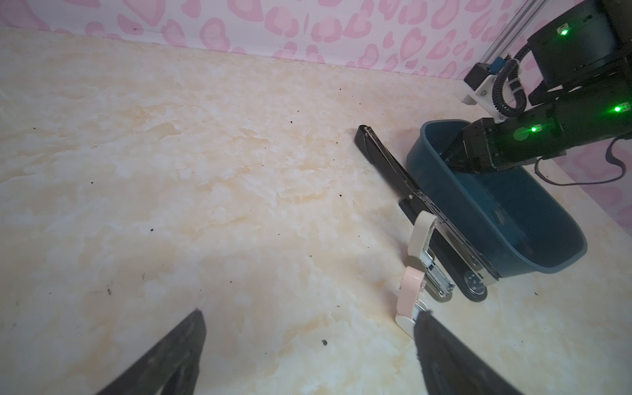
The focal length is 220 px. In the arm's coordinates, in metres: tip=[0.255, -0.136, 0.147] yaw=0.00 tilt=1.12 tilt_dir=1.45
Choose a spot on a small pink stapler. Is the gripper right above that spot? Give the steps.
Small pink stapler: at (410, 290)
Where the gripper would land: (268, 351)
Offset right in the picture ≈ 0.122 m
Offset up in the picture ≈ 0.041 m
Picture right, in the arm's axes = (cos(yaw), sin(yaw)) = (cos(0.00), sin(0.00)) = (1.000, 0.000)
Picture up, in the arm's axes = (-sin(yaw), cos(yaw)) = (0.000, 1.000)
Move = offset right * picture right + offset up * picture up = 0.122 * (1.000, 0.000) + 0.041 * (0.000, 1.000) = (0.122, 0.041) m
Target = tip + move = (0.255, -0.136) + (0.122, 0.041) = (0.377, -0.095) m
Distance to move = sqrt(0.122^2 + 0.041^2) = 0.129 m
Lined up (within 0.02 m)? 0.129 >= 0.02, so no
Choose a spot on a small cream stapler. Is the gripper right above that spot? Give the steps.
Small cream stapler: at (421, 235)
Where the gripper would land: (268, 351)
Offset right in the picture ≈ 0.157 m
Offset up in the picture ≈ 0.100 m
Picture right, in the arm's axes = (cos(yaw), sin(yaw)) = (cos(0.00), sin(0.00)) = (1.000, 0.000)
Picture up, in the arm's axes = (-sin(yaw), cos(yaw)) = (0.000, 1.000)
Move = offset right * picture right + offset up * picture up = 0.157 * (1.000, 0.000) + 0.100 * (0.000, 1.000) = (0.157, 0.100) m
Target = tip + move = (0.255, -0.136) + (0.157, 0.100) = (0.412, -0.036) m
Distance to move = sqrt(0.157^2 + 0.100^2) = 0.186 m
Lined up (within 0.02 m)? 0.186 >= 0.02, so no
